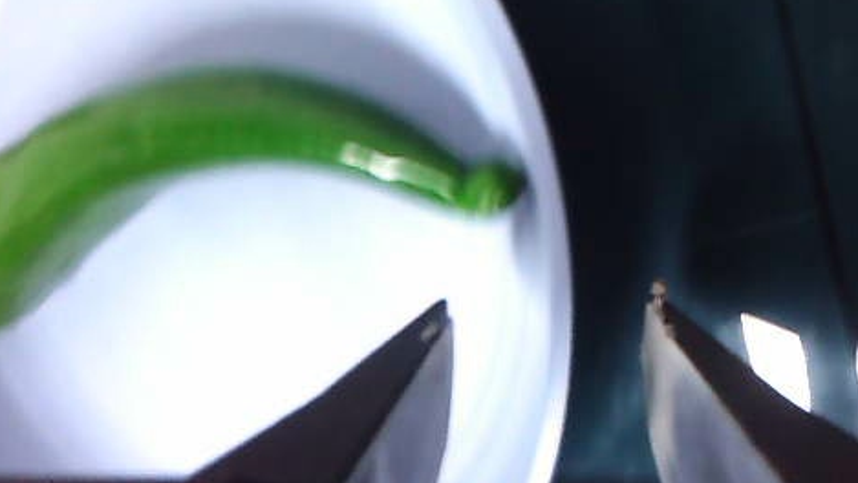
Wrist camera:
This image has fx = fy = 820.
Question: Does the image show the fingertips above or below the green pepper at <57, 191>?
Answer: In the image, the fingertips are below the green pepper at <57, 191>.

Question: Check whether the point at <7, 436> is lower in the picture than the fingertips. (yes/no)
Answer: Yes.

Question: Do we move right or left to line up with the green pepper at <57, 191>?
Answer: Left, that's it.

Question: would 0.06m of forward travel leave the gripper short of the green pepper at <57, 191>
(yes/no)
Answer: No

